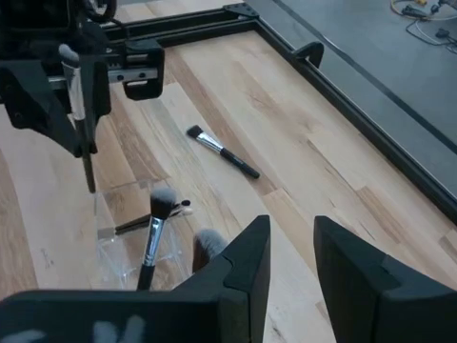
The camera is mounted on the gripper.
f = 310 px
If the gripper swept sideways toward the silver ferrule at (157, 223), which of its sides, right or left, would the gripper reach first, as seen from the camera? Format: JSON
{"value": "right"}

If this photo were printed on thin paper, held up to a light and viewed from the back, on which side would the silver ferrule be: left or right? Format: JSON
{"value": "right"}

